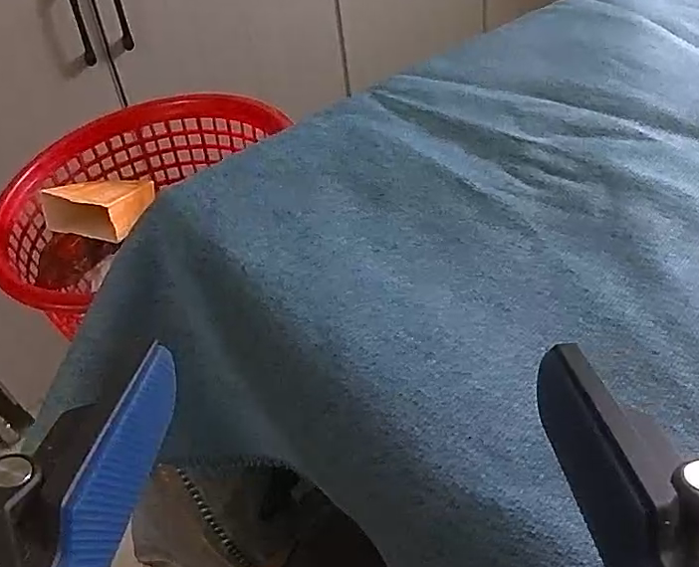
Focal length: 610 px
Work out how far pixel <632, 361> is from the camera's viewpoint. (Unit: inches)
Looks like 6.0in.
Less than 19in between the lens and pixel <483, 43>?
yep
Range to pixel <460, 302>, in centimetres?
About 17.6cm from the camera.
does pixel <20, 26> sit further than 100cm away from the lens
nope
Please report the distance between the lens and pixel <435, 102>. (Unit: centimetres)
Its depth is about 24.5cm.
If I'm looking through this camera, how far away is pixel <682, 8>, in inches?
Close to 11.7in.
